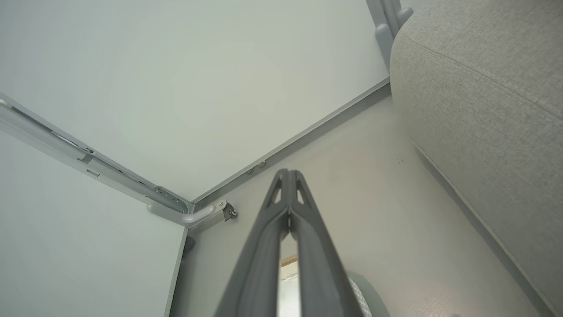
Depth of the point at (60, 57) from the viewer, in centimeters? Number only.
52.8
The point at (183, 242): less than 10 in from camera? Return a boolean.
False
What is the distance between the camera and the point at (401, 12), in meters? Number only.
0.548
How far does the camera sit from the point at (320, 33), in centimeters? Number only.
57.1
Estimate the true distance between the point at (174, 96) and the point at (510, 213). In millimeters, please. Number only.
743
